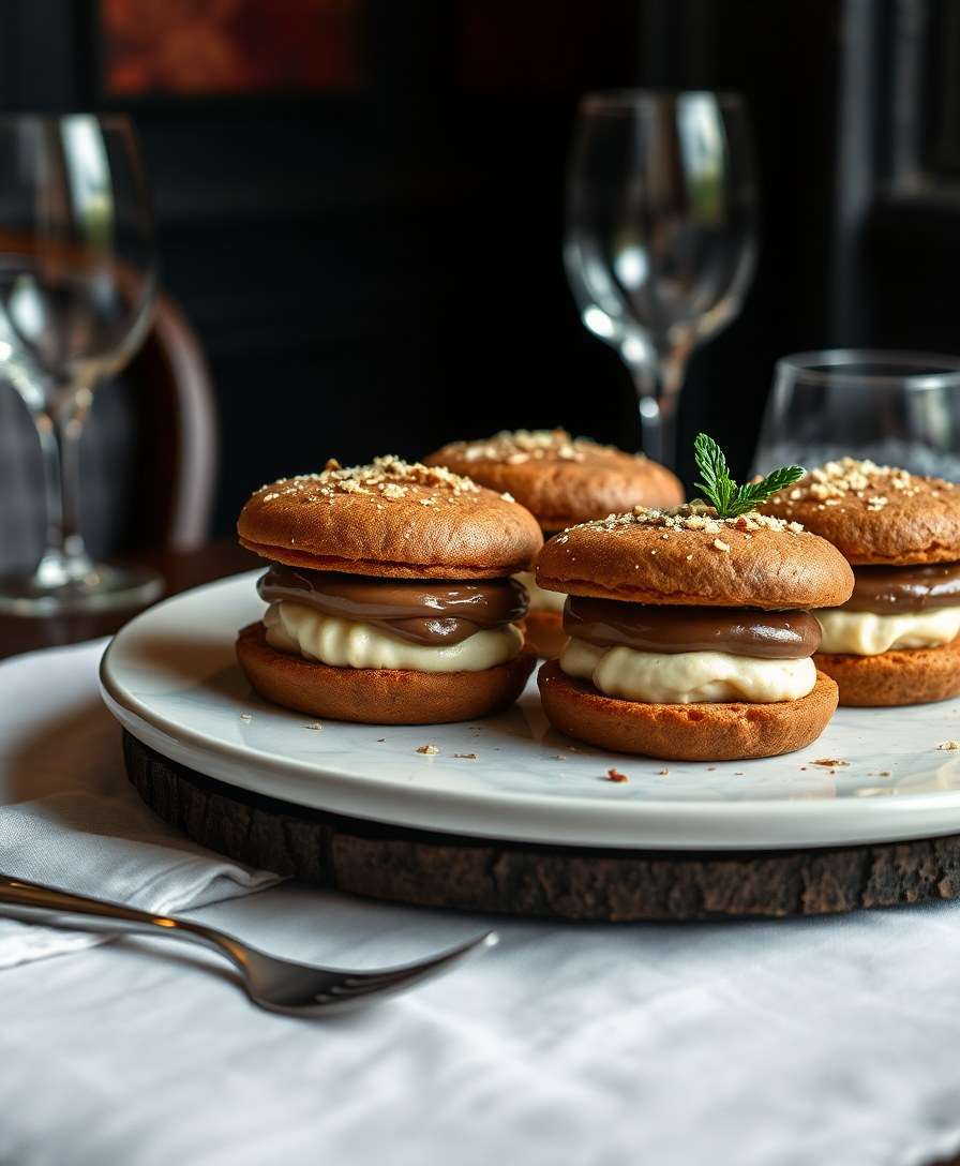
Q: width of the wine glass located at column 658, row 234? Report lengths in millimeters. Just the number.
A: 67
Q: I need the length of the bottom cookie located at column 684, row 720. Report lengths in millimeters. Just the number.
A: 69
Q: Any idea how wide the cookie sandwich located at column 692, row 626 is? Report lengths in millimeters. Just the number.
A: 68
